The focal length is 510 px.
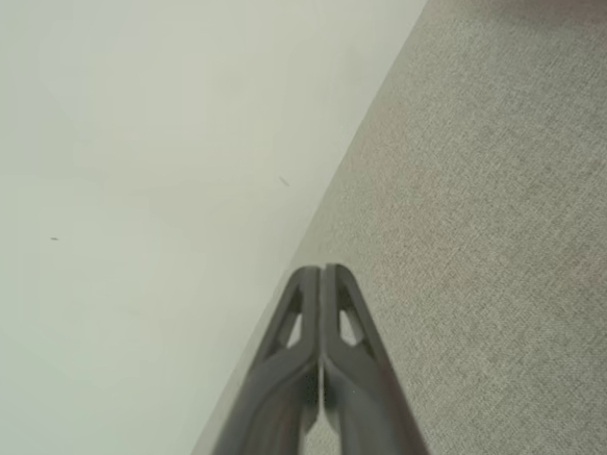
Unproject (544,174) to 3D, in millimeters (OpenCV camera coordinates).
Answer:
(107, -24, 222)

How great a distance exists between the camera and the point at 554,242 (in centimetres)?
20.1

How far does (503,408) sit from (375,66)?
46.7 centimetres

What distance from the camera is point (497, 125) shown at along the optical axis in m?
0.27

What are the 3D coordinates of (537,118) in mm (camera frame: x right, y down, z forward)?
(113, -53, 243)

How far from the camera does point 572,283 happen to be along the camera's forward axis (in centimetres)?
18.6

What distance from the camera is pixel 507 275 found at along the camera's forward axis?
21.9 centimetres

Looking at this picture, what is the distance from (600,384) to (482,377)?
5.5cm

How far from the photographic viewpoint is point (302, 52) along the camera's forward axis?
1.866ft

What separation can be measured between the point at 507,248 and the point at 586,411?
0.274ft

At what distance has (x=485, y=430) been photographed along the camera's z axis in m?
0.20

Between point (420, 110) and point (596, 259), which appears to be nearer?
point (596, 259)

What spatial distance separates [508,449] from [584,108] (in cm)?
14.6

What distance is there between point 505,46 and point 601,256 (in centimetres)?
16.6

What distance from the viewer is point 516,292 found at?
210 mm

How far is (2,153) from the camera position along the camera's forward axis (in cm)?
52.2

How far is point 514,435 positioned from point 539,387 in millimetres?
21

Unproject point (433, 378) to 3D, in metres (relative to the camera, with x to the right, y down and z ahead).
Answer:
(0.063, 0.073, 0.239)

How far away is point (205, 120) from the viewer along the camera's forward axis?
21.28 inches
